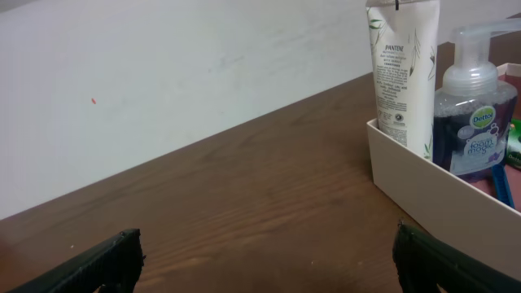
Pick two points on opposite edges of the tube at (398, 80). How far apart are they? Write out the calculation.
Actual size ≈ 5.2 cm
Edges: (374, 80), (435, 80)
Size in pixels = 435 - 374 = 61 px
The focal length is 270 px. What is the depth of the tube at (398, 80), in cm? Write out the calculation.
Depth = focal length · actual size / size in pixels = 270 · 5.2 / 61 = 23.0 cm
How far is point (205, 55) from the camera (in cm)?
54.8
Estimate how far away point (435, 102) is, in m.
0.261
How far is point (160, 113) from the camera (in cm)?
58.0
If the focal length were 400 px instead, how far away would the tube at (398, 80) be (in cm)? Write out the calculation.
Depth = focal length · actual size / size in pixels = 400 · 5.2 / 61 = 34.1 cm
